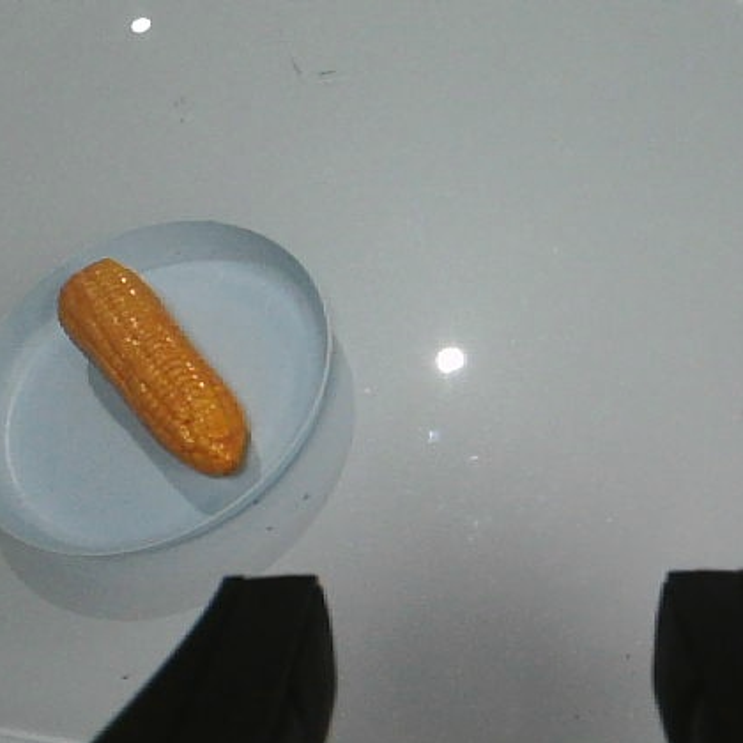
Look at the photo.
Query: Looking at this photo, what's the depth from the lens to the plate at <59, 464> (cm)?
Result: approximately 42.0 centimetres
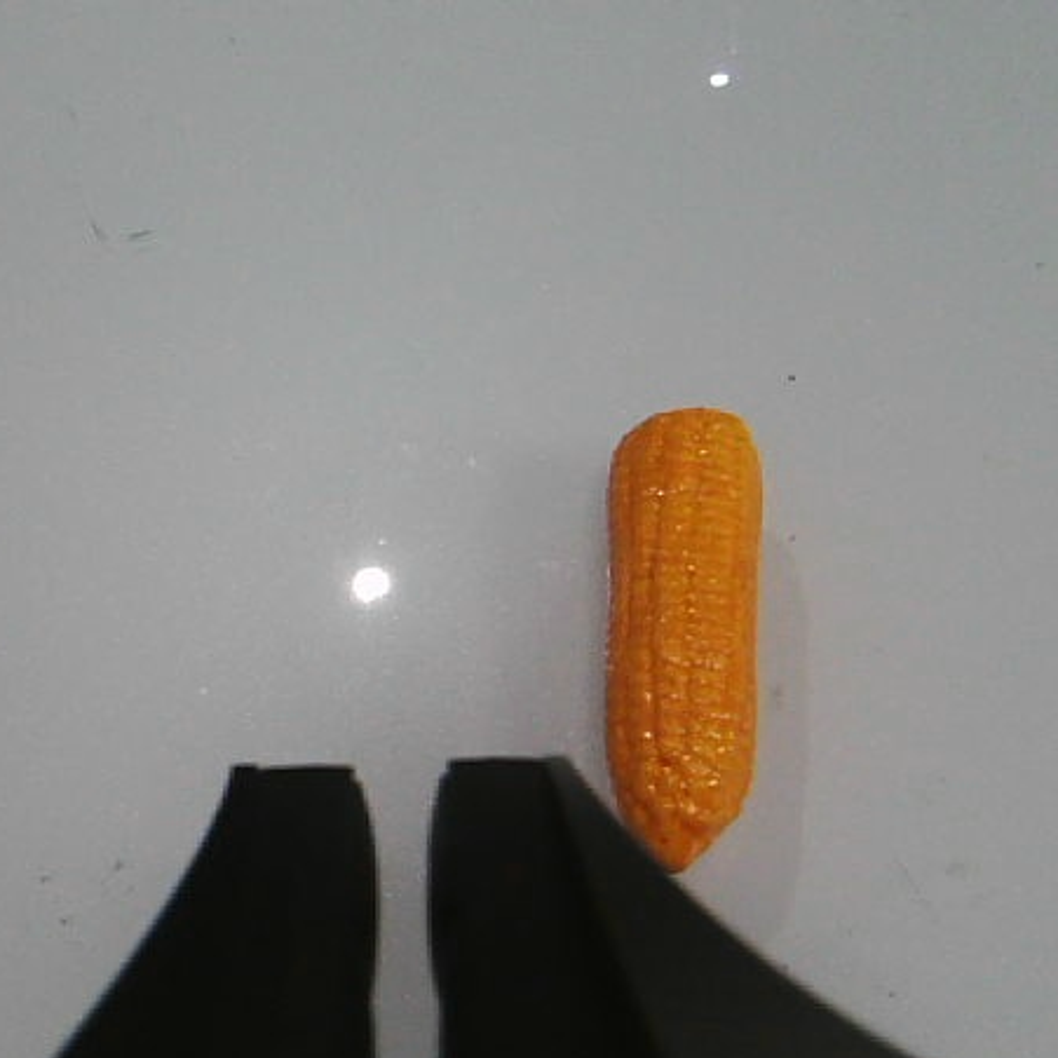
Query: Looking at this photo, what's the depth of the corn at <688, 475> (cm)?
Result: approximately 32.7 centimetres
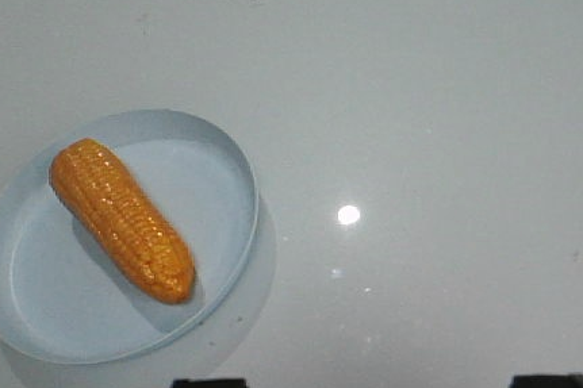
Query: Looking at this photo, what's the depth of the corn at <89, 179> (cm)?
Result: approximately 40.8 centimetres
